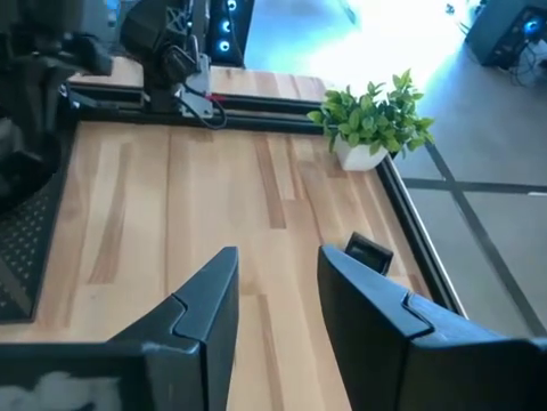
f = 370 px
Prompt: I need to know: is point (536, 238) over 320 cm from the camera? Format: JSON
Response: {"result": false}

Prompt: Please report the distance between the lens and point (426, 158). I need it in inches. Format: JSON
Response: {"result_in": 84.1}

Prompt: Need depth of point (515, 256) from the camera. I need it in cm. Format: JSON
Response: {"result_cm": 181.9}

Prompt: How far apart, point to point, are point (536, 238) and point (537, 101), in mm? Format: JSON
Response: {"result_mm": 1527}

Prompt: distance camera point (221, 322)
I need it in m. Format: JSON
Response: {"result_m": 0.073}

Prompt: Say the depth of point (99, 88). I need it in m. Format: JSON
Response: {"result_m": 0.584}

